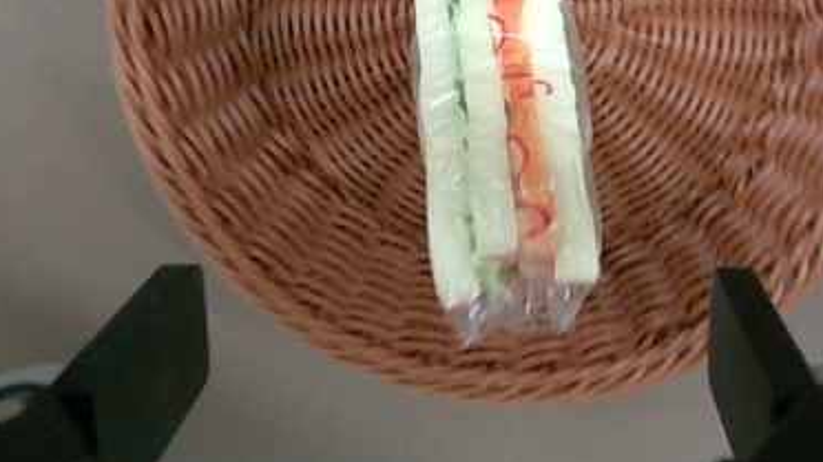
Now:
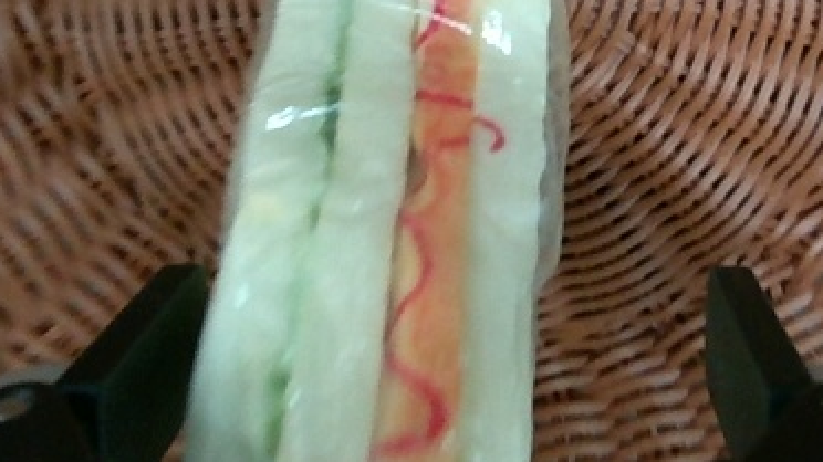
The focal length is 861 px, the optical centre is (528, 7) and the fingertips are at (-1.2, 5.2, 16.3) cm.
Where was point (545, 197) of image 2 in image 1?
[579, 110]
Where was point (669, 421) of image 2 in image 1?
[701, 260]
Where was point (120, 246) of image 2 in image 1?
[340, 223]
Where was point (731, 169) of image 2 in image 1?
[705, 96]
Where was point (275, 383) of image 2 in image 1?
[467, 219]
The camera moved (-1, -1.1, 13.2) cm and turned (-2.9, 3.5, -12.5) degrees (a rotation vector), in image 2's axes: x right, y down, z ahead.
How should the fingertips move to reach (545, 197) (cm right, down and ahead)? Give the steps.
Match in image 1: (579, 110)
Lens distortion: small
Without the rotation = (579, 110) rotated by (2.9, -3.5, 12.5) degrees = (508, 69)
Parallax in y = 69 − 197 = -128 px
Pixels from centre = 69 − 7 = 62 px
Depth = (focal length × move down − pixels from centre × move ahead) / parallax = (861 × (-1.1) − 62 × 13.2) / (-128) = (-947.1 − 818.4) / (-128) = -1765.5 / (-128) = 13.8 cm
Right of the camera = (x − centre x) × depth / focal length = (545 − 528) × 13.8 / 861 = 0.3 cm
Down from the camera = (y − centre y) × depth / focal length = (197 − 7) × 13.8 / 861 = 3.0 cm
Offset = (right, down, depth) − fingertips = (0.3, 3.0, 13.8) − (-1.2, 5.2, 16.3) = (1.5, -2.2, -2.5) cm
Would closing now pinch that exact spot? no
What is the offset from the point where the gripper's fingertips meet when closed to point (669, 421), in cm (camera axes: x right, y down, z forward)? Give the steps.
Match in image 1: (701, 260)
Lens distortion: small
Without the rotation = (701, 260) rotated by (2.9, -3.5, 12.5) degrees = (593, 237)
Parallax in y = 237 − 421 = -184 px
Pixels from centre = 237 − 7 = 230 px
Depth = (focal length × move down − pixels from centre × move ahead) / parallax = (861 × (-1.1) − 230 × 13.2) / (-184) = (-947.1 − 3036) / (-184) = -3983.1 / (-184) = 21.6 cm
Right of the camera = (x − centre x) × depth / focal length = (669 − 528) × 21.6 / 861 = 3.5 cm
Down from the camera = (y − centre y) × depth / focal length = (421 − 7) × 21.6 / 861 = 10.4 cm
Offset = (right, down, depth) − fingertips = (3.5, 10.4, 21.6) − (-1.2, 5.2, 16.3) = (4.7, 5.2, 5.3) cm
Would closing now pinch that exact spot? no
